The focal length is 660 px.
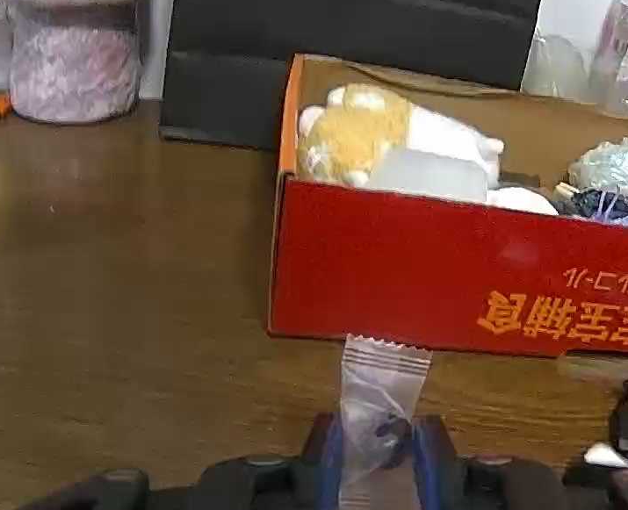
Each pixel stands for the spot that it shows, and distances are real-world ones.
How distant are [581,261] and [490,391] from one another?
0.214ft

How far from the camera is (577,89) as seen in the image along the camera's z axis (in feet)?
1.79

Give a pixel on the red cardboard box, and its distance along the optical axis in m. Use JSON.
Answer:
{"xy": [560, 288], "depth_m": 0.259}

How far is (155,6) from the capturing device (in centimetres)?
49.9

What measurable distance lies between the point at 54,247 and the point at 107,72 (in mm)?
207

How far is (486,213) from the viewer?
0.24 metres

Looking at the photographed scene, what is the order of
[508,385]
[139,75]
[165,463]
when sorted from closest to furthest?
[165,463] < [508,385] < [139,75]

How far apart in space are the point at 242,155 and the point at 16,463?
0.978 feet

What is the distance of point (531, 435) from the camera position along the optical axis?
0.23 m

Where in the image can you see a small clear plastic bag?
(385,384)

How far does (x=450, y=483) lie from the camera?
99 millimetres

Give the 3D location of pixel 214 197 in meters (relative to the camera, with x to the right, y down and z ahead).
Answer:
(-0.059, -0.034, 0.388)

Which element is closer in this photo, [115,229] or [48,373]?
[48,373]

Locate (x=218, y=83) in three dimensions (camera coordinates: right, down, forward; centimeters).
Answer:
(-6.9, -12.1, 45.1)

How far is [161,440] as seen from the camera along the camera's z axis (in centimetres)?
21.5

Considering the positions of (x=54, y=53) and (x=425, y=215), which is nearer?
(x=425, y=215)

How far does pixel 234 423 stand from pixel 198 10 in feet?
1.02

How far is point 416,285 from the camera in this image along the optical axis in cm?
25.8

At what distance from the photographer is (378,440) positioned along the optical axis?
15.7 centimetres
